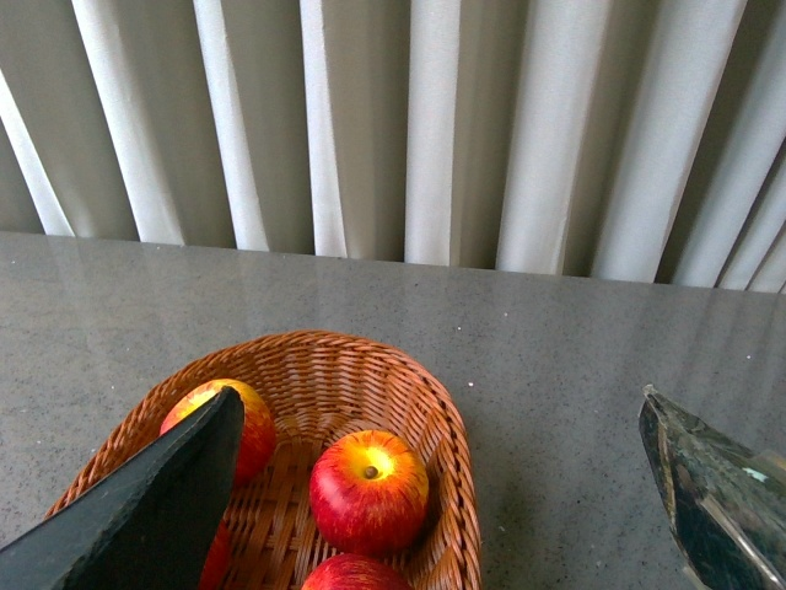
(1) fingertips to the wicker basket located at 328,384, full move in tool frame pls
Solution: Move the gripper 63 mm left, 201 mm down and 250 mm forward.
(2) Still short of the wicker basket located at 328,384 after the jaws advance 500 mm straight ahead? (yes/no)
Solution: no
